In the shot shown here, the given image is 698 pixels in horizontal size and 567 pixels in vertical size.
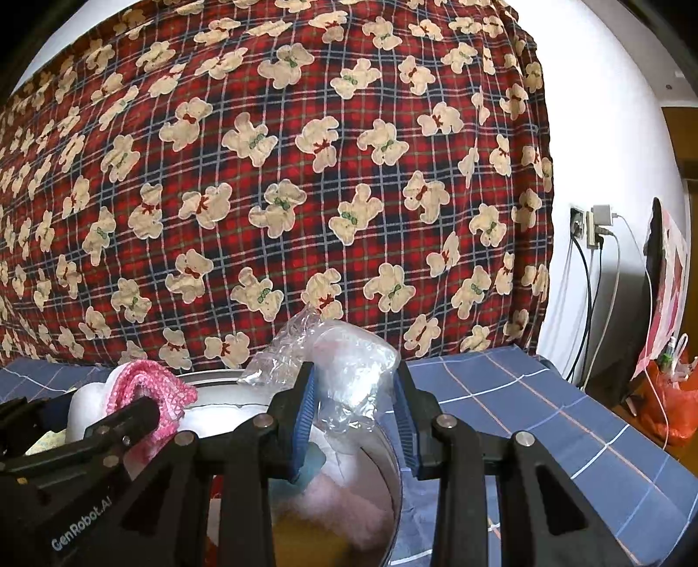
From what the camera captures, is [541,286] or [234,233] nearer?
[234,233]

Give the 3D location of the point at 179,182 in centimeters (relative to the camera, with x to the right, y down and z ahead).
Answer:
(-22.2, -15.1, 26.8)

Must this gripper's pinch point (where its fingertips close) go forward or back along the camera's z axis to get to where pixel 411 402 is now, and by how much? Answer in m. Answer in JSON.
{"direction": "back", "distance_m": 0.042}

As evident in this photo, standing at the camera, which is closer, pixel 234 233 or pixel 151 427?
pixel 151 427

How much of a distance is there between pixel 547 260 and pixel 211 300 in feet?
1.87

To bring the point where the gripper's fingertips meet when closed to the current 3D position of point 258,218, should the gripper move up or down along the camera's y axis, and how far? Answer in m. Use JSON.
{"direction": "up", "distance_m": 0.140}

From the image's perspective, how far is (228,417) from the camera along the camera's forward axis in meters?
0.25

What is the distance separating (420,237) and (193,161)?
0.33 m

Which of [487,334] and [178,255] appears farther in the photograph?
[487,334]

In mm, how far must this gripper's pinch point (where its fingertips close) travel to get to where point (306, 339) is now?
30

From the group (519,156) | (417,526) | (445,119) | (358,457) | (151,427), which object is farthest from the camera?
(519,156)

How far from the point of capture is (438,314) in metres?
0.41

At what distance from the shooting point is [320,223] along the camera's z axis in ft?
1.13

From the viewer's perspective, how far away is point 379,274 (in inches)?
14.88

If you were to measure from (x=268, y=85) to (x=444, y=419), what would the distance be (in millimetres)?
394

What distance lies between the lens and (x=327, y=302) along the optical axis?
376 mm

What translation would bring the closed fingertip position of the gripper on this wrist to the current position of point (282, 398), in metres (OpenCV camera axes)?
(-0.026, -0.001, -0.040)

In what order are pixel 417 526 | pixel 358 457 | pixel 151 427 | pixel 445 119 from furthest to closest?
pixel 445 119
pixel 358 457
pixel 417 526
pixel 151 427

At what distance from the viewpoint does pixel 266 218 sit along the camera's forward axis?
31.8cm

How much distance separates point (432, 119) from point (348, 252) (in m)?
0.25

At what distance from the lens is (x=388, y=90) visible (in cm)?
30.5

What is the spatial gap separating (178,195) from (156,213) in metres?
0.04

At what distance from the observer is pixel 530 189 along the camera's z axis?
36.3 centimetres

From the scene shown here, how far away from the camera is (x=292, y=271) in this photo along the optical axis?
353 mm

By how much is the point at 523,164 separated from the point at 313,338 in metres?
0.48

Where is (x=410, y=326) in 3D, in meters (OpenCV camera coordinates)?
(0.089, 0.040, 0.406)

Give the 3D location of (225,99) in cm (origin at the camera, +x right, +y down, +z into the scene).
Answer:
(-16.4, -26.0, 24.4)
